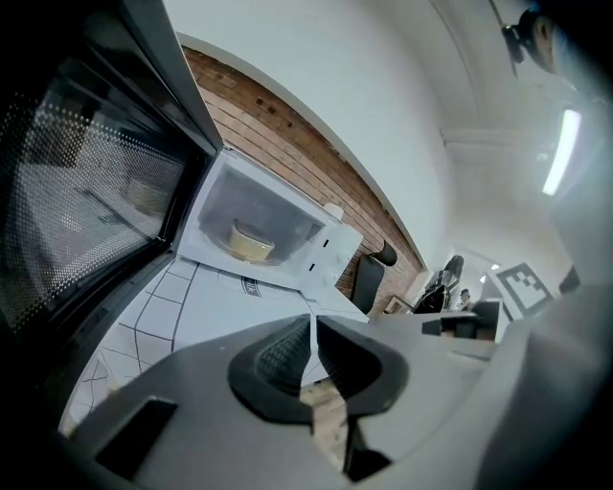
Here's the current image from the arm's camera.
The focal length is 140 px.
<question>What's the distance from my viewpoint to the container @ column 252, row 243? Round it.</question>
<answer>33 centimeters.</answer>
<question>pixel column 352, row 246 further from lens than pixel column 199, row 142</question>
<answer>Yes.</answer>
<question>The container @ column 252, row 243 to pixel column 199, row 142, how far? Round it.</question>
<answer>24 centimeters.</answer>
<question>Give me the range from the camera to pixel column 231, row 214. Round it.</question>
<answer>48 centimeters.</answer>
<question>Is pixel column 205, row 313 less than 30 centimeters away from where the picture was taken?</question>
<answer>Yes.</answer>
<question>distance from pixel column 246, row 154 to pixel column 311, row 201? Round it.</question>
<answer>51 centimeters.</answer>
<question>Depth reading at pixel column 246, row 154? Round it.</question>
<answer>59 centimeters.</answer>
<question>whats closer to the camera pixel column 311, row 201 or pixel column 379, row 306</question>
<answer>Pixel column 311, row 201.</answer>
